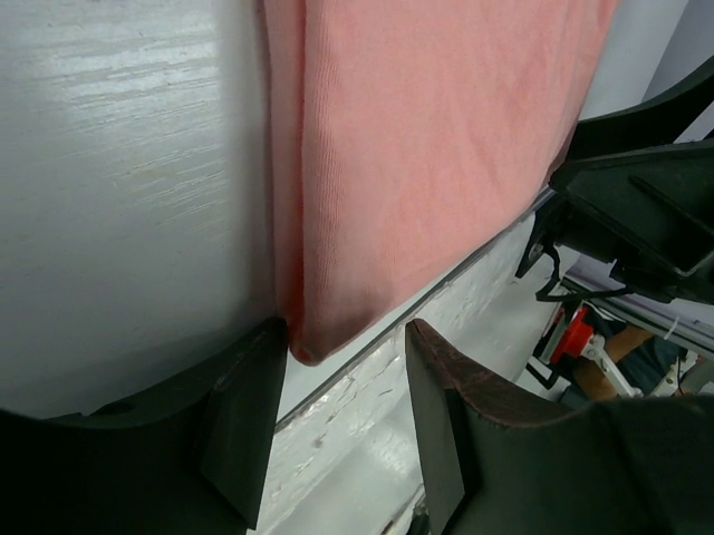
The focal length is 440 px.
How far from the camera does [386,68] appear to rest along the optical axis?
0.109 meters

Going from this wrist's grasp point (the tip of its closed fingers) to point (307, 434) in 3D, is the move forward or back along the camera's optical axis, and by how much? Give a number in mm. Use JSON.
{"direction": "forward", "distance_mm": 61}

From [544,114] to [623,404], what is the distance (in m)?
0.182

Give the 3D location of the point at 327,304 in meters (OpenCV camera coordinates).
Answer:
(-0.010, 0.009, 0.133)

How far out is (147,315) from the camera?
10.4 centimetres

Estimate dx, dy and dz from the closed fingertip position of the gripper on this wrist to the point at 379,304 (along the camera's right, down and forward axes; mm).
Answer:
(13, -5, 6)

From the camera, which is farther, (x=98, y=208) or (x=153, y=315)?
(x=153, y=315)

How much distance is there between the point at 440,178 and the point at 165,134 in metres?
0.092

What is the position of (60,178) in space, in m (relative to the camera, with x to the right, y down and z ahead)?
(-0.052, -0.017, 0.075)

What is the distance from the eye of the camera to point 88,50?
0.229ft

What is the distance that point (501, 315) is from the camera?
474 mm

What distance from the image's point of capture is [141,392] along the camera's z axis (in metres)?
0.083

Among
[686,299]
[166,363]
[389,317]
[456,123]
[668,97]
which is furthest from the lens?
[686,299]

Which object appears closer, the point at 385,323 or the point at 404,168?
the point at 404,168

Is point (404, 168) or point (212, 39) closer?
point (212, 39)

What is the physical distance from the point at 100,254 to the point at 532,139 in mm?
170

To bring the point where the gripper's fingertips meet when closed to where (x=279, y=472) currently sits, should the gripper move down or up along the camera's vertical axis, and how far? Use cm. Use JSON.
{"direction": "down", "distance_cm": 7.8}

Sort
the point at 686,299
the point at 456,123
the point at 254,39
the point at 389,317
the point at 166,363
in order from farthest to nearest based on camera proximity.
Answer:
the point at 686,299
the point at 389,317
the point at 456,123
the point at 166,363
the point at 254,39

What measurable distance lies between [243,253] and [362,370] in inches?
4.96

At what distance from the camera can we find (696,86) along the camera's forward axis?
0.802 feet

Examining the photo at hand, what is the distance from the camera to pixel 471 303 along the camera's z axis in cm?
34.0

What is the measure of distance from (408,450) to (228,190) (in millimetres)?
396

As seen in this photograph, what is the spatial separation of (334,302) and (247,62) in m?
0.070

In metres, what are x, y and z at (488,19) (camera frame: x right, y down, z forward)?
(0.040, -0.079, 0.134)

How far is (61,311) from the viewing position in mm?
87

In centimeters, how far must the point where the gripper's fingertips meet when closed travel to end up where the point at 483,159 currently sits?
8.2

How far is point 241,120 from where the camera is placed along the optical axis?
99mm
